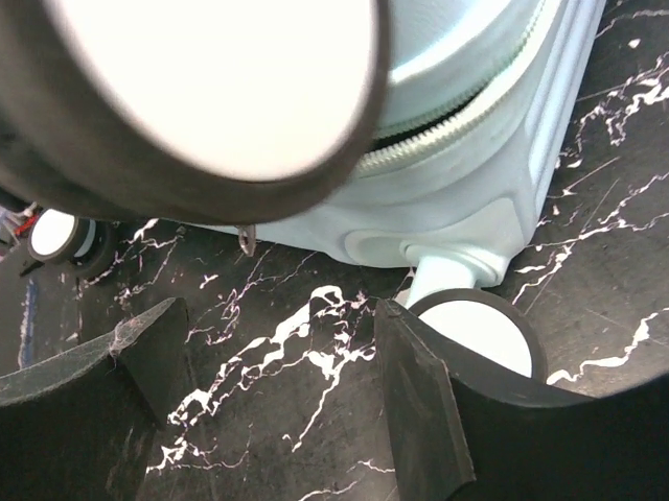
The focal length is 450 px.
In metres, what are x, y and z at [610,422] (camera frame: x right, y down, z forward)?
(0.026, 0.016, 0.045)

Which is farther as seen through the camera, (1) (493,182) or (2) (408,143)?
(1) (493,182)

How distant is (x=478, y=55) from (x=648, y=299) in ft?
0.460

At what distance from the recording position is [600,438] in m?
0.046

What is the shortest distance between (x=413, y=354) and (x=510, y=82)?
2.91 inches

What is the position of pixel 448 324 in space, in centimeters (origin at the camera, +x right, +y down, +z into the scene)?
(4.3, 2.8, 17.4)

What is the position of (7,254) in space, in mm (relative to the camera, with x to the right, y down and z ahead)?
(-368, 4, 481)

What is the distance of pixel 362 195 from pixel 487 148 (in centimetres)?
3.8

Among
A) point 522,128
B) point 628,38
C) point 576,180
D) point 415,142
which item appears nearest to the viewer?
point 415,142

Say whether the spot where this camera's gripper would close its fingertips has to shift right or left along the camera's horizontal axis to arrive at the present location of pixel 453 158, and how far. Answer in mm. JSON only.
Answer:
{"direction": "right", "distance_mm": 52}

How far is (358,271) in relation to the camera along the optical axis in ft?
0.853

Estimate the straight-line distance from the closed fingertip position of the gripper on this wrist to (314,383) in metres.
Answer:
0.107

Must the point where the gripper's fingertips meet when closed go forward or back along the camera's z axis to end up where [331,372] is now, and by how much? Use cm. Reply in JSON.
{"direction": "forward", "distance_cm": 9.2}

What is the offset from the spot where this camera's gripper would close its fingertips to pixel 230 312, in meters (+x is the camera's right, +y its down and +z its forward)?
(-0.049, 0.021, 0.142)

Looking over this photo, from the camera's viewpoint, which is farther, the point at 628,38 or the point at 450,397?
the point at 628,38

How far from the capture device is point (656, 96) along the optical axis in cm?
22.7

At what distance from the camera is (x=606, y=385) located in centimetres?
18.4

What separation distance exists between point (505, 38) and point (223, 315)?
0.766 ft

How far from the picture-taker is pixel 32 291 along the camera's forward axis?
42.0cm

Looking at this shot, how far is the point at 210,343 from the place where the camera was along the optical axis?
0.941 feet

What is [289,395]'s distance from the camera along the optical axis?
0.805ft

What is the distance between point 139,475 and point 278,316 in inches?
6.69

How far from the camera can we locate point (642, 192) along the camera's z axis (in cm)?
21.1

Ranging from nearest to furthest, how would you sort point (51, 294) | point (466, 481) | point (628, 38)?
point (466, 481)
point (628, 38)
point (51, 294)

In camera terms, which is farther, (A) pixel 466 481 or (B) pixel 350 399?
(B) pixel 350 399

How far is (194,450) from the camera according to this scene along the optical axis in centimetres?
25.7

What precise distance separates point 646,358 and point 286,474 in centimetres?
16.7
